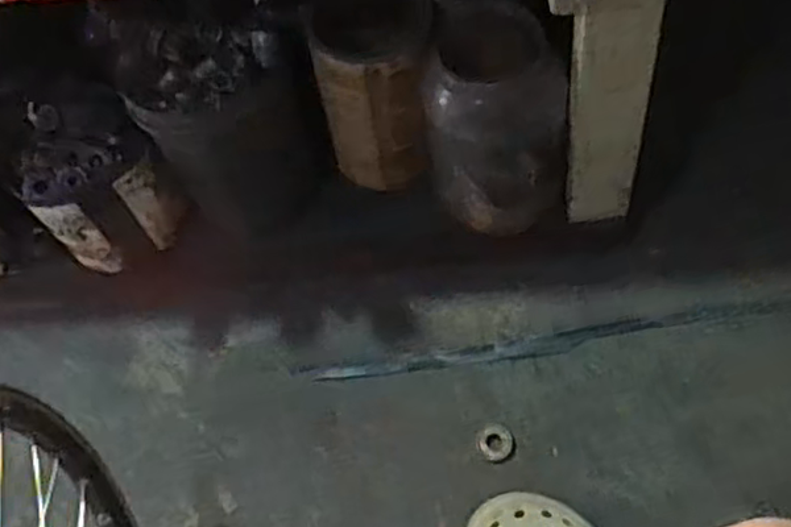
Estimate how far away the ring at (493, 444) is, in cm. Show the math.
Endpoints: (495, 424), (495, 463)
Actual size ≈ 4.4 cm
Size in the image = 463 − 424 = 39 px
Focal length ≈ 810 px
Distance from the camera = focal length × actual size ÷ size in the image = 810 × 4.4 ÷ 39 = 91.4 cm
